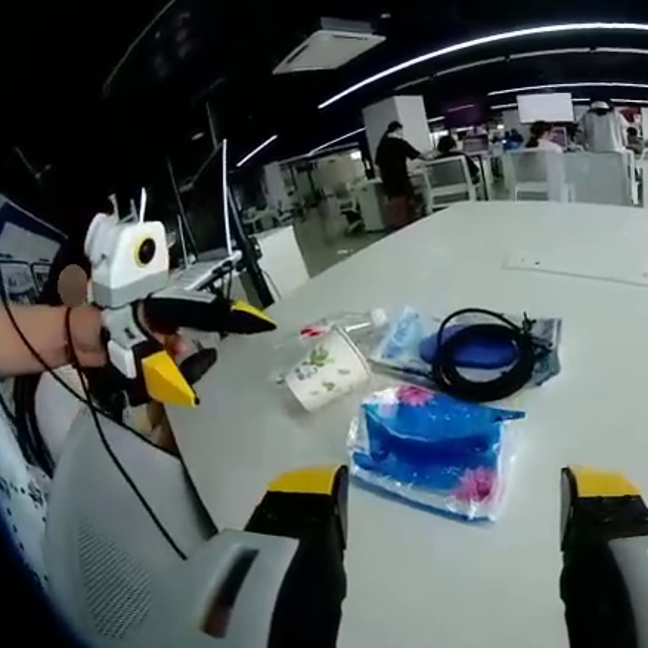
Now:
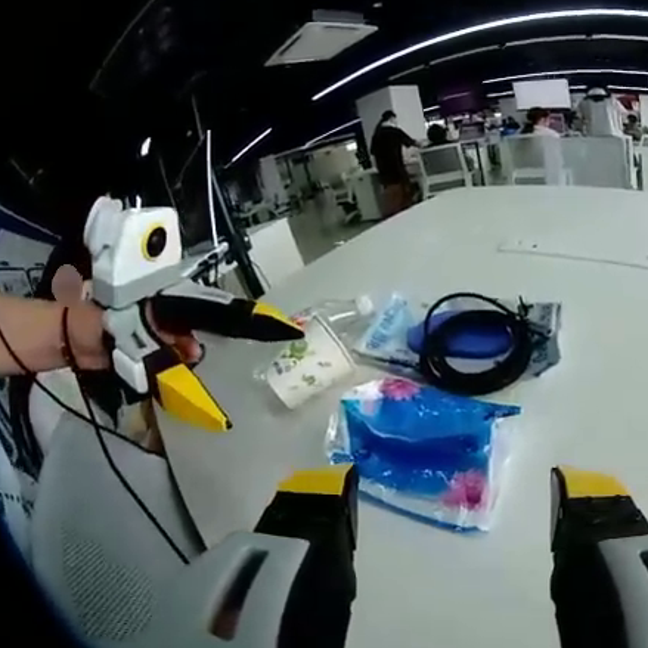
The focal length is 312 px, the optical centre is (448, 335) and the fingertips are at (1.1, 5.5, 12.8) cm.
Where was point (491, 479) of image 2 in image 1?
[500, 475]
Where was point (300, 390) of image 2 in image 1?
[320, 395]
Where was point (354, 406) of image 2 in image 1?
[374, 410]
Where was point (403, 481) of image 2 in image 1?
[419, 477]
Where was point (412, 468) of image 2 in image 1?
[427, 466]
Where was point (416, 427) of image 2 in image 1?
[430, 429]
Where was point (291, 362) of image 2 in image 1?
[312, 369]
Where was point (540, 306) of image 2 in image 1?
[543, 321]
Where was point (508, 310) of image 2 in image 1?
[513, 325]
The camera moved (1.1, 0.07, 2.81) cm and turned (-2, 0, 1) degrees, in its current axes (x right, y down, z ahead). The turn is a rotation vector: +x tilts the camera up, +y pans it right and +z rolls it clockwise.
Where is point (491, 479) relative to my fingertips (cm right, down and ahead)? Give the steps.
Match in image 1: (500, 475)
Lens distortion: small
Corrected for the turn = (500, 475) rotated by (2, 0, -1) degrees = (502, 461)
Disparity in y = 461 − 479 = -18 px
Pixels from centre = 461 − 335 = 126 px
Depth = (focal length × move down − pixels from centre × move ahead) ÷ disparity = (312 × 0.07 − 126 × 2.81) ÷ (-18) = (21.84 − 354.06) ÷ (-18) = -332.22 ÷ (-18) = 18.5 cm
Right of the camera ≈ 2.8 cm
Down from the camera ≈ 9.4 cm
From the fingertips = (right, down, depth) − fingertips = (2.8, 9.4, 18.5) − (1.1, 5.5, 12.8) = (1.7, 3.9, 5.7) cm
Would closing now pinch that exact spot? no
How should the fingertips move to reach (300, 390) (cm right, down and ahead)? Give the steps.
Match in image 1: (320, 395)
Lens distortion: too large to triangulate
Depth by eye ≈ 27.6 cm
Right of the camera ≈ -14.5 cm
Down from the camera ≈ 5.4 cm
From the fingertips = (right, down, depth) − fingertips = (-14.5, 5.4, 27.6) − (1.1, 5.5, 12.8) = (-15.6, -0.1, 14.8) cm
Would closing now pinch that exact spot? no
